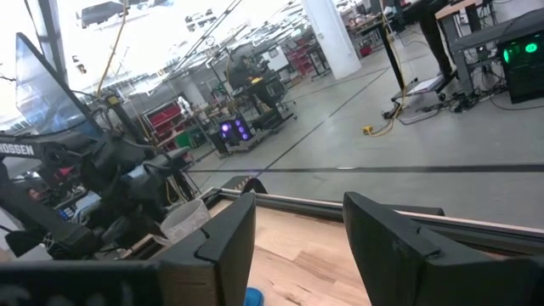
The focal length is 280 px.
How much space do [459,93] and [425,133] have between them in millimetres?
662

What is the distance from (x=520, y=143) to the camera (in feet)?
5.675

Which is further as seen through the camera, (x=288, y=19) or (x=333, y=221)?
(x=288, y=19)

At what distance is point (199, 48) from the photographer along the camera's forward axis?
4.854 m

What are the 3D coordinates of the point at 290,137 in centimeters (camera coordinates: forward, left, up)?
(434.5, -26.9, 27.0)

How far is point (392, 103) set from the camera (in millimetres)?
3526

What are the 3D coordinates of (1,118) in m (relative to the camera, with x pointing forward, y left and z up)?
(3.006, 2.994, 0.395)

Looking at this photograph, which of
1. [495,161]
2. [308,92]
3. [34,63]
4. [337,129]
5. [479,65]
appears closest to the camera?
[34,63]

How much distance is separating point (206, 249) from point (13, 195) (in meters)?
0.769

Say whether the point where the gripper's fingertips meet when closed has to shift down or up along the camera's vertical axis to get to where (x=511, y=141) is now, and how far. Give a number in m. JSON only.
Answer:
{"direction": "up", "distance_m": 0.103}

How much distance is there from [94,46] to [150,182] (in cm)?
404.5

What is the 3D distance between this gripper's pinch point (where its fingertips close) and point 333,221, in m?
0.380

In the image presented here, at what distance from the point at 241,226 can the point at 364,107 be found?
13.366 feet

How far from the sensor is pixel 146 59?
179.55 inches

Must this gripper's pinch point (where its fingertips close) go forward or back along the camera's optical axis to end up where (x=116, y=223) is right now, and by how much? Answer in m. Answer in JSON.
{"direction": "forward", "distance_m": 0.400}

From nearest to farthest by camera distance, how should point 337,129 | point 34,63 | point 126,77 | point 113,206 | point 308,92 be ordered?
point 113,206 < point 34,63 < point 337,129 < point 126,77 < point 308,92

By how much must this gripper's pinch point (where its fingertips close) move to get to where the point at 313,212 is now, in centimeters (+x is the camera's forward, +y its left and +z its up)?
(40.1, -6.4, -8.8)

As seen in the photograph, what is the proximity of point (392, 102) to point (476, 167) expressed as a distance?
1.983 metres

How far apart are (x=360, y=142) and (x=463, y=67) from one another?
44.31 inches

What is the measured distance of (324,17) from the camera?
5.028 metres

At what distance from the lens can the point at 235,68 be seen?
194.19 inches

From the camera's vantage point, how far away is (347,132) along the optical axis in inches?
133.38

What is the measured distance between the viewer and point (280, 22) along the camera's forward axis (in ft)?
17.174

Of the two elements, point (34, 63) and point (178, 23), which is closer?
point (34, 63)

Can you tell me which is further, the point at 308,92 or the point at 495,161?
the point at 308,92

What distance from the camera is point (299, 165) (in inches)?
125.10

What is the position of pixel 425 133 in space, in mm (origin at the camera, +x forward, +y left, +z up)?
(2438, -1356, 183)
